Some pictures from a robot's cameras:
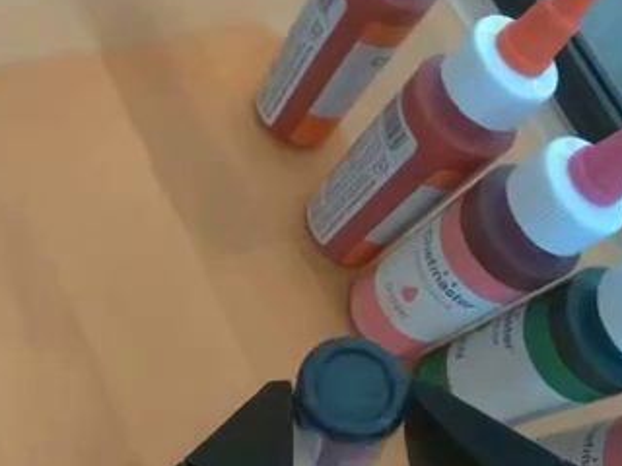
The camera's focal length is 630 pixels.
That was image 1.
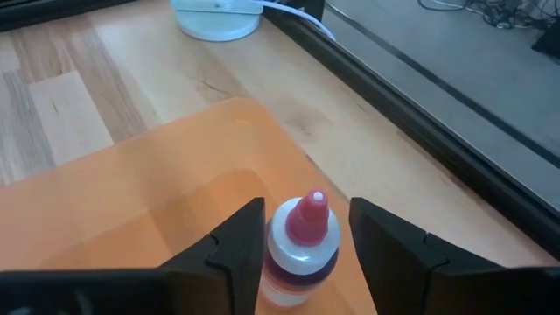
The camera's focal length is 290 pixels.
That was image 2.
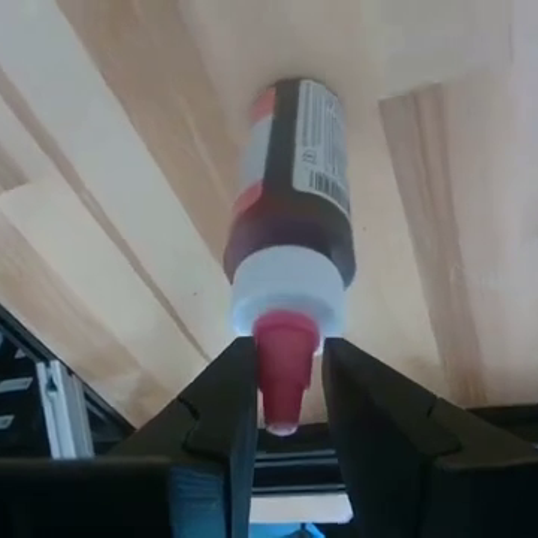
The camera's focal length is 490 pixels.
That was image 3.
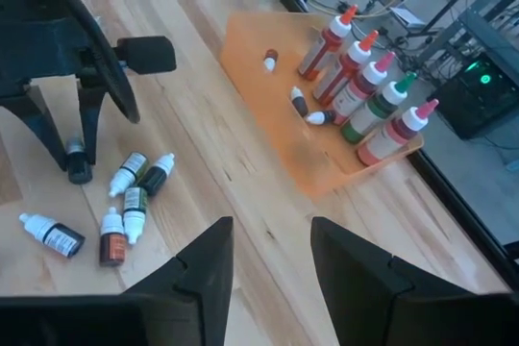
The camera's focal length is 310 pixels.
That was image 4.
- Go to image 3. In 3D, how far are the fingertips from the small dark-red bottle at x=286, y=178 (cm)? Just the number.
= 4.5
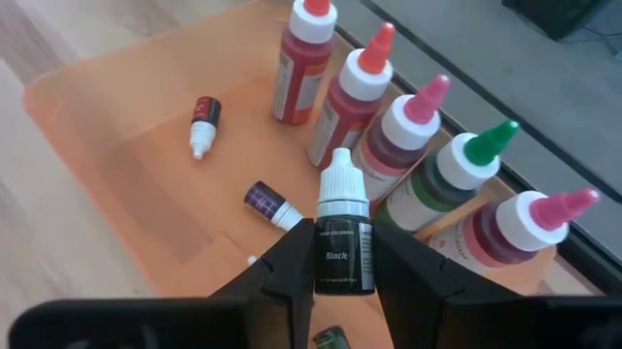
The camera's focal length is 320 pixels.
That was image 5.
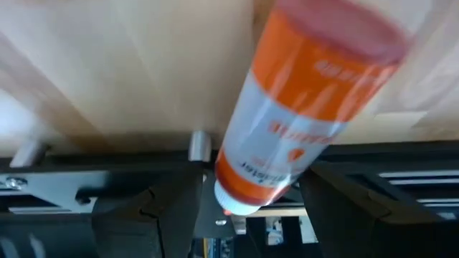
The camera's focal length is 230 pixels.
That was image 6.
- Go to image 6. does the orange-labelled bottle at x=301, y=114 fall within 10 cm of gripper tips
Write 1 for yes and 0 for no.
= 1
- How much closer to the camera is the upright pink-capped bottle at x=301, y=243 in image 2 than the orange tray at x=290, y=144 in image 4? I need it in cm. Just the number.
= 25.6
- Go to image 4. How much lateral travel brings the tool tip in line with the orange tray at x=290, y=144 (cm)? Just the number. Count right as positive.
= 4.3
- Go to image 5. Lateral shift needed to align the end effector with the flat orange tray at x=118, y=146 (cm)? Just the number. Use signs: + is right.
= -15.0
